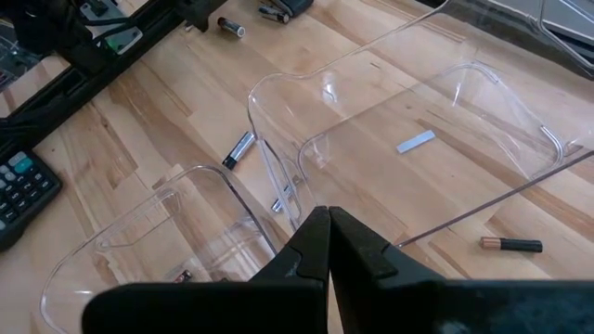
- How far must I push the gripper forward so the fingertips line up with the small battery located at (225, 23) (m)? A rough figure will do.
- Roughly 0.40 metres ahead of the tips.
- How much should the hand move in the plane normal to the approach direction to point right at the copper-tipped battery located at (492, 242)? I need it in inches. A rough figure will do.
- The gripper should go 6 inches to the right and 4 inches down.
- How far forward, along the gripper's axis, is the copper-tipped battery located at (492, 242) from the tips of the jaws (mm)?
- Looks like 119 millimetres.
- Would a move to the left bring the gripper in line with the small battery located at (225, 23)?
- yes
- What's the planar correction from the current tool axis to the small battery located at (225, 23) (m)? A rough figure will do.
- To line the gripper up with the small battery located at (225, 23) in its own frame, it should move 0.13 metres to the left and 0.10 metres up.
